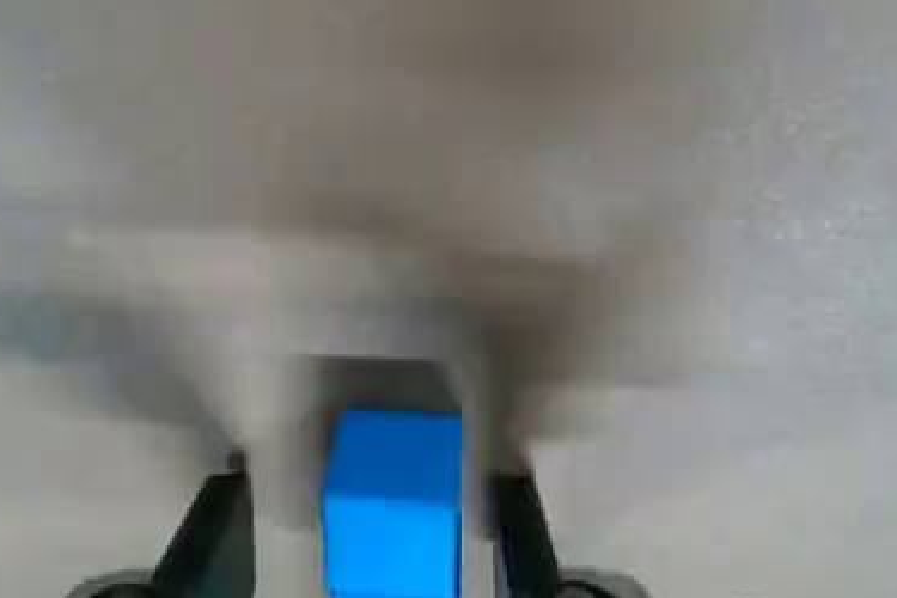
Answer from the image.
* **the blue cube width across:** 1.9 cm
